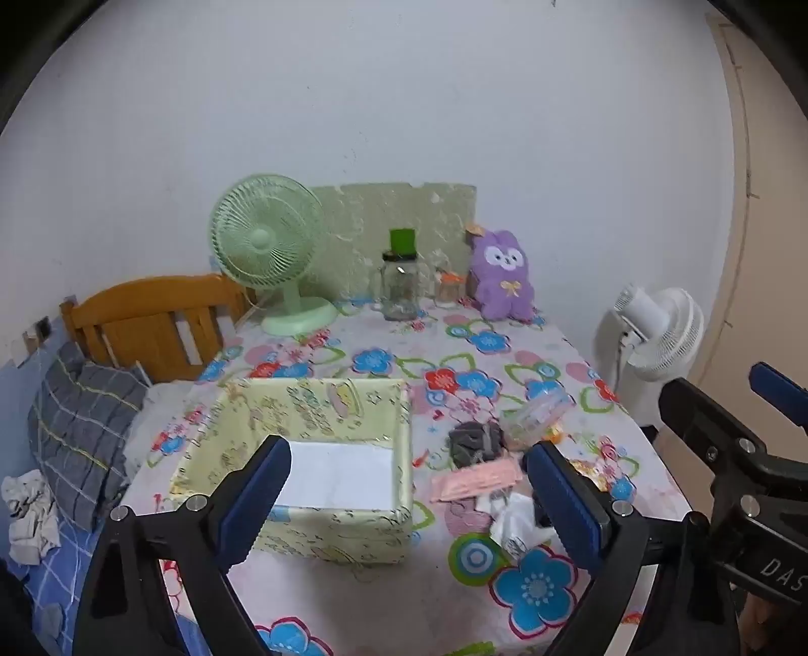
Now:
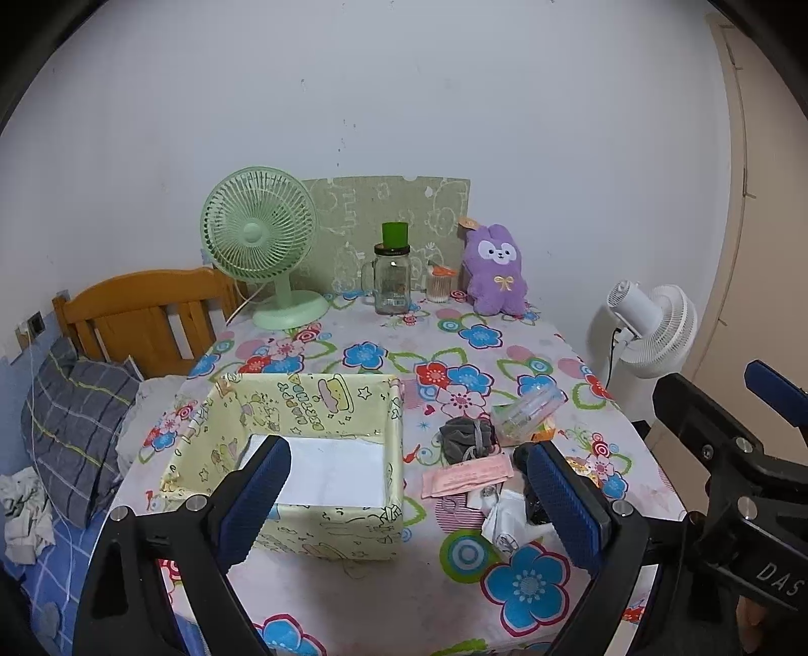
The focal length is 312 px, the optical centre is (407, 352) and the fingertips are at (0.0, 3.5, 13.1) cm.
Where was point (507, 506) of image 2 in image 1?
[515, 509]
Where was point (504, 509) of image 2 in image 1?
[512, 512]
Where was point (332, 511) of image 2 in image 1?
[341, 513]
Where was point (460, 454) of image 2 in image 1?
[469, 458]
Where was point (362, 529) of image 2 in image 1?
[372, 531]
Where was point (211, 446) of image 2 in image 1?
[221, 450]
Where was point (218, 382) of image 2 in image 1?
[228, 387]
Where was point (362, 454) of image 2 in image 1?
[372, 458]
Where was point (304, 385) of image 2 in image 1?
[314, 390]
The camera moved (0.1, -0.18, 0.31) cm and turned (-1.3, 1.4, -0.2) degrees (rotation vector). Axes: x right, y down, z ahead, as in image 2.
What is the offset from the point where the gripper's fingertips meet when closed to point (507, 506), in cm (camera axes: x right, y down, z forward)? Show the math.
In image 1: (515, 509)
Lens distortion: too large to triangulate
Depth ≈ 23.8 cm
Right of the camera ≈ 8.7 cm
Down from the camera ≈ 13.4 cm
From the fingertips = (right, down, depth) - fingertips = (8.7, 13.4, 23.8) - (0.0, 3.5, 13.1) = (8.7, 9.9, 10.7) cm
Between the fingers? no
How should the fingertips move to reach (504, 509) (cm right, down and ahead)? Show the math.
In image 1: (512, 512)
Lens distortion: too large to triangulate
Depth ≈ 23.5 cm
Right of the camera ≈ 8.4 cm
Down from the camera ≈ 13.5 cm
From the fingertips = (right, down, depth) - fingertips = (8.4, 13.5, 23.5) - (0.0, 3.5, 13.1) = (8.4, 10.0, 10.4) cm
Between the fingers? no
